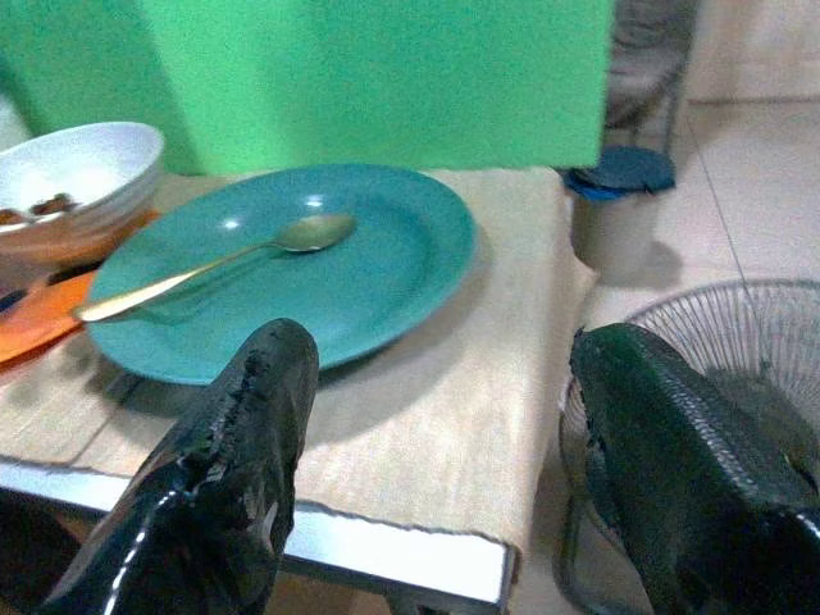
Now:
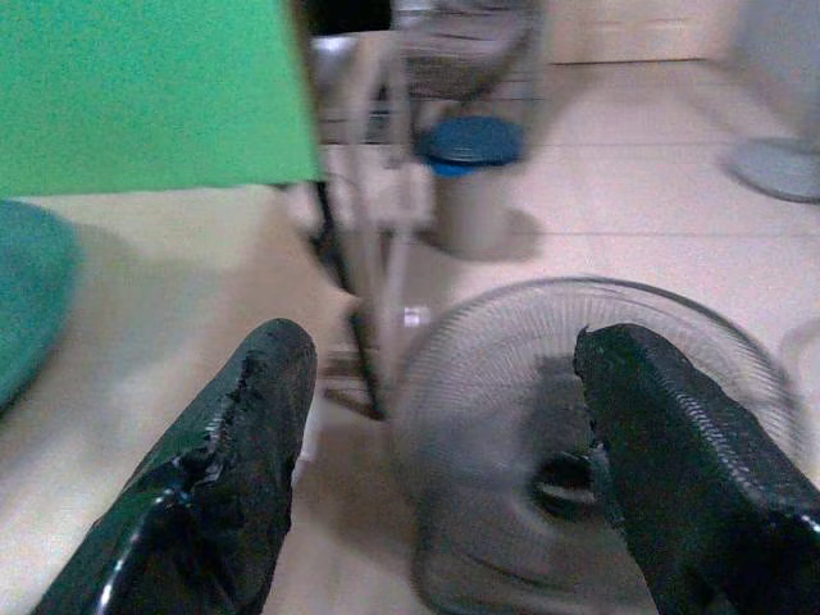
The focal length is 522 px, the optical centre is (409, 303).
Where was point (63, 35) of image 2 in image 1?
[430, 45]
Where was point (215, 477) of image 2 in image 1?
on the gripper
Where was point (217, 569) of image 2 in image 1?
on the gripper
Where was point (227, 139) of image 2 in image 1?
[529, 127]
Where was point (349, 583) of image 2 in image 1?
hidden
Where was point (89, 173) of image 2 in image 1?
[404, 153]
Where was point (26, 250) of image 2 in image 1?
[408, 196]
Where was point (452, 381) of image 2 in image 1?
hidden
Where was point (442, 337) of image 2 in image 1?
hidden
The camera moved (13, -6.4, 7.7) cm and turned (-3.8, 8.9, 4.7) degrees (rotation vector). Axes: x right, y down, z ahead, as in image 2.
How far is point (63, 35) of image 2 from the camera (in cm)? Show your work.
Match in image 1: (430, 45)
Lens distortion: small
Without the rotation = (430, 45) rotated by (3.8, -8.9, -4.7) degrees = (324, 0)
Parallax in x = 324 - 63 = 261 px
Pixels from centre = 324 - 409 = -85 px
Depth = (focal length · move right - pixels from centre · move ahead) / parallax = (522 · 13 - (-85) · 7.7) / 261 = (6786 - (-654.5)) / 261 = 7440.5 / 261 = 28.5 cm
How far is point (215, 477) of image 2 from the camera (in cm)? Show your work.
Match in image 1: it moves with the camera, so can't triangulate
Estimated depth ≈ 6.2 cm
